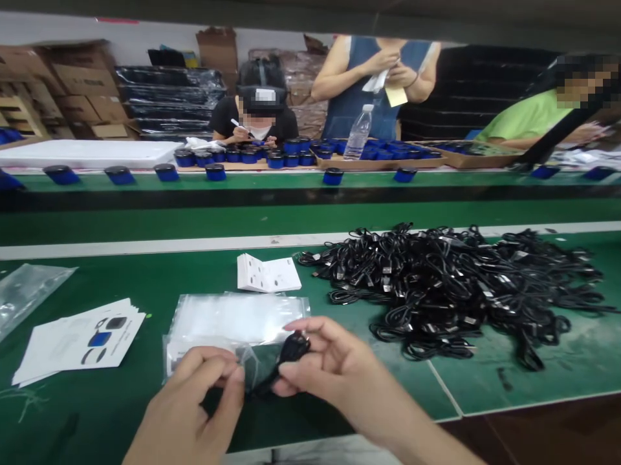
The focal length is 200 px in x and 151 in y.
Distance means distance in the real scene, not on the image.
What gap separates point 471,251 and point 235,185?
0.621 m

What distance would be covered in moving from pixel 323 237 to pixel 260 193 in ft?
2.289

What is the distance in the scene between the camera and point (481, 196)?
1187 millimetres

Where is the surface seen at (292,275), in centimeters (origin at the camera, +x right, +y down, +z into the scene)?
(-3.0, 9.3, 33.0)

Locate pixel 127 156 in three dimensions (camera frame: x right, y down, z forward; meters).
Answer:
(-0.613, -0.340, 0.601)

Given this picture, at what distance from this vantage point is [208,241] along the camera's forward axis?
368 mm

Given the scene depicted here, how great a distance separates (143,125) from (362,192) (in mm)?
2642

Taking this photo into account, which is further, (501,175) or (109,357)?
(501,175)

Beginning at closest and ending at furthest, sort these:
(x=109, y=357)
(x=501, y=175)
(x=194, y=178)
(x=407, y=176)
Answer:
(x=109, y=357)
(x=194, y=178)
(x=407, y=176)
(x=501, y=175)

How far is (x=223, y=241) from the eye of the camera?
1.238 feet

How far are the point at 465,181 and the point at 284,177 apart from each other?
0.731 meters

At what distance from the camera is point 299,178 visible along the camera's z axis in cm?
68.8

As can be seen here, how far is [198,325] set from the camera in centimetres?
23.8

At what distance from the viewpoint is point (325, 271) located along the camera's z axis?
13.22 inches

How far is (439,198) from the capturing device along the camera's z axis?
1199 mm

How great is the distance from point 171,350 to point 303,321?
0.158 metres

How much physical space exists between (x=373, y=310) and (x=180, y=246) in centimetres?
35.3

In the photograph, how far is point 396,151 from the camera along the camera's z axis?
2.739ft

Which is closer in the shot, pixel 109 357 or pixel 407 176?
pixel 109 357

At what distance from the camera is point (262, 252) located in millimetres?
382

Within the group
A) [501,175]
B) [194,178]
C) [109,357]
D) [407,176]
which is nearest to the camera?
[109,357]

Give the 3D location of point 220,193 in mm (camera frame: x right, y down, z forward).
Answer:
(-411, -235, 874)
